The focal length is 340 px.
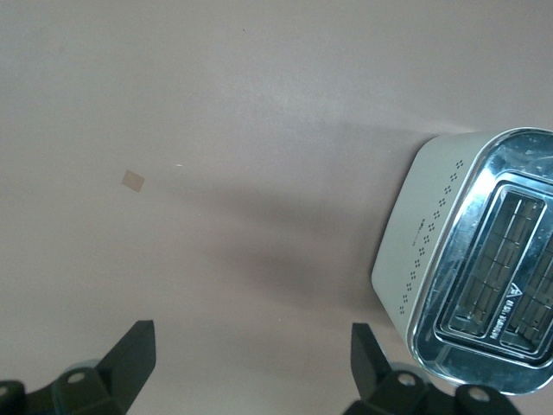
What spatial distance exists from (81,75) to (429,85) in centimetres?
47.8

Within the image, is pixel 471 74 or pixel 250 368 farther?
pixel 250 368

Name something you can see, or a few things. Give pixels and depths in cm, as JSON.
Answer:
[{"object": "toaster", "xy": [471, 277], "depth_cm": 30.3}]

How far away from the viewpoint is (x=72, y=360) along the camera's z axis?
545 millimetres

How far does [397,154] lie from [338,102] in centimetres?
11.0

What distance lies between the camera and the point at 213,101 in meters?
0.462

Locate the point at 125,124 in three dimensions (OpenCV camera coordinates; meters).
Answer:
(-0.218, -0.119, 0.473)

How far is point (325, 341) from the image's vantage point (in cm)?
52.0

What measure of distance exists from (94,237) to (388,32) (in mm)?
511

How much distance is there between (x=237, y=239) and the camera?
496mm

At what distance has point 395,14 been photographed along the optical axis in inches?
17.07

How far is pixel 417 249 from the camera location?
35.0 cm

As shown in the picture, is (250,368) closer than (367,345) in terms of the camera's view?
No

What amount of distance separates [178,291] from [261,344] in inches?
6.06

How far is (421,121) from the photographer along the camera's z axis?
455mm

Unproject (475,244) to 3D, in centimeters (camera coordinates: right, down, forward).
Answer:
(17.6, 3.2, 29.6)

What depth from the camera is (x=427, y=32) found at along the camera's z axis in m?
0.436

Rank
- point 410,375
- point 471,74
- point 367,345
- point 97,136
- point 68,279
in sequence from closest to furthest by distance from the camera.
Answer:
point 410,375
point 367,345
point 471,74
point 97,136
point 68,279
